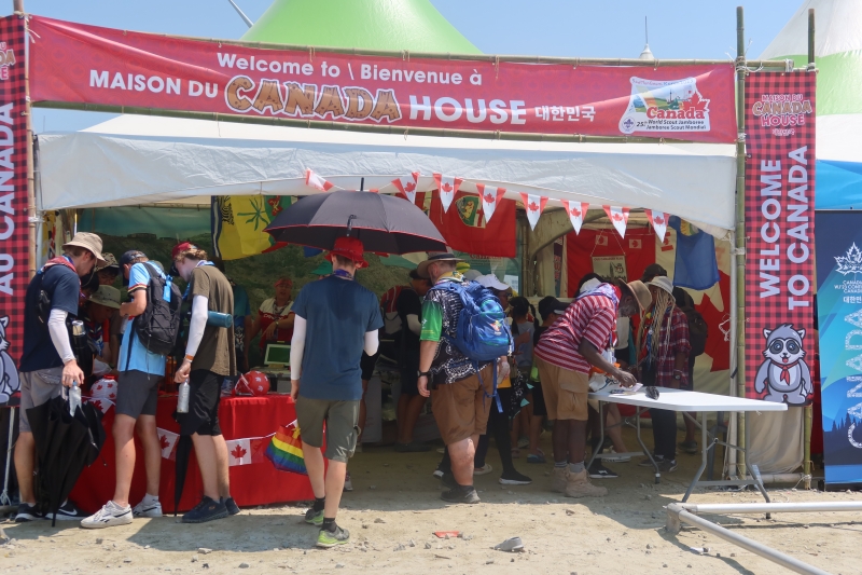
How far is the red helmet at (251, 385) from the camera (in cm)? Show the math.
Endpoints: (234, 387), (270, 387)
Real size ≈ 22.8 cm
Size in pixels = 270 − 234 = 36 px
Focal length ≈ 820 px
Depth = focal length × real size ÷ size in pixels = 820 × 22.8 ÷ 36 = 519.3 cm
